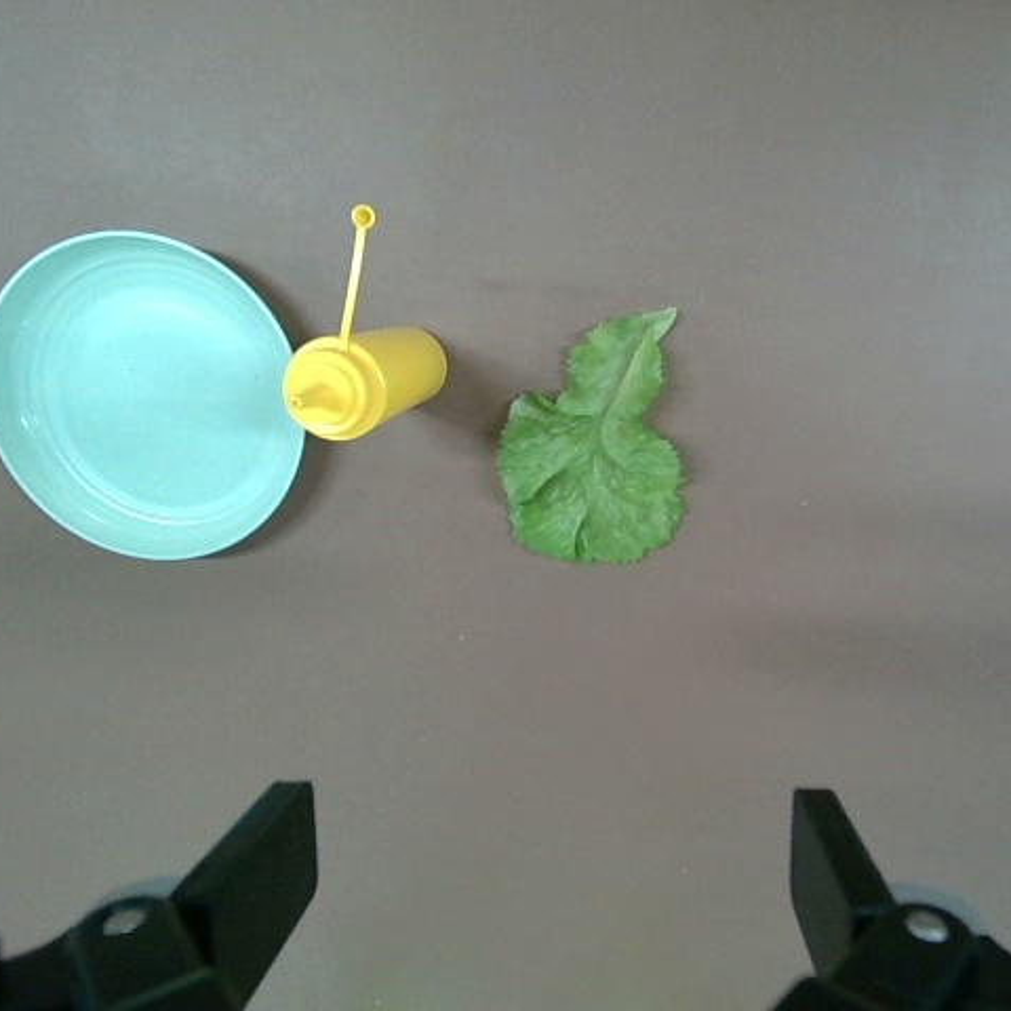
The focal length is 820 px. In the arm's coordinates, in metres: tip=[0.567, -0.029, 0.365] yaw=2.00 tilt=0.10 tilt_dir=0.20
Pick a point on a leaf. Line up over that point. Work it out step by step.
Leaf: at (592, 479)
Spot straight below the gripper: (604, 482)
Error right in the picture ≈ -0.007 m
Error up in the picture ≈ 0.002 m
Picture right, in the arm's axes = (cos(yaw), sin(yaw)) = (cos(2.00), sin(2.00)) = (-0.416, 0.909)
Picture up, in the arm's axes = (-sin(yaw), cos(yaw)) = (-0.909, -0.416)
Move = error right * picture right + error up * picture up = -0.007 * (-0.416, 0.909) + 0.002 * (-0.909, -0.416) = (0.001, -0.007) m
Goal = tip + move = (0.567, -0.029) + (0.001, -0.007) = (0.568, -0.036) m
Length of the move = sqrt(0.001^2 + (-0.007)^2) = 0.007 m
Lined up before moving (within 0.02 m)? 0.007 < 0.02, so yes
